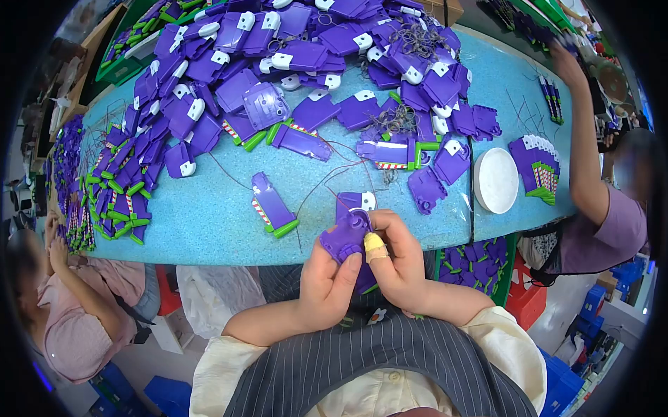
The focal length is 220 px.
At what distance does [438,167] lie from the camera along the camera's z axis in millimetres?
292

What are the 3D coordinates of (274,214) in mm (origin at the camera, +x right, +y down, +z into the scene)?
(-79, 8, 284)

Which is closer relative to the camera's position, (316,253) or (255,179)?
(316,253)

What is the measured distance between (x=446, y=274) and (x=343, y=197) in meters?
0.514

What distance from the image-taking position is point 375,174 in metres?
0.295

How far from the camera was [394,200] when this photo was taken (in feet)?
0.987

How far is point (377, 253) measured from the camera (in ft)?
0.689

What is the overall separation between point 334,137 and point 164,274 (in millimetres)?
804

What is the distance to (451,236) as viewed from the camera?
1.016 ft

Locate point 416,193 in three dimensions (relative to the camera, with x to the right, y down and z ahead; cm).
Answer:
(11.9, -2.2, 29.9)

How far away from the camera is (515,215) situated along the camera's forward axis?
1.017 ft

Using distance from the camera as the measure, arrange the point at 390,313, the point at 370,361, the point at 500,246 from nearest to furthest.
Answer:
the point at 370,361 < the point at 390,313 < the point at 500,246

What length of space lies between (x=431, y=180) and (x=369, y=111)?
0.447 feet

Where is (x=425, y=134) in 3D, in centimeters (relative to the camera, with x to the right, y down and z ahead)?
(13.1, -10.6, 27.7)

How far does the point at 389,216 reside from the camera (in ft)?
0.702

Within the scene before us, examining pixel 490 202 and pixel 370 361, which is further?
pixel 490 202

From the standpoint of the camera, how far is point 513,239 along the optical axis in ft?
1.855

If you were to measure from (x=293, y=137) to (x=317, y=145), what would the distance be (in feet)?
0.112

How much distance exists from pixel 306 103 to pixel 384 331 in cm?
30.5

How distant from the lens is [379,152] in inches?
11.01

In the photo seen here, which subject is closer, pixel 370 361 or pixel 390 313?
pixel 370 361

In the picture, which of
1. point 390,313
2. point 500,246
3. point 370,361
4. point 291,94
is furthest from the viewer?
point 500,246

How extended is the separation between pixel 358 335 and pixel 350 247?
9.9cm
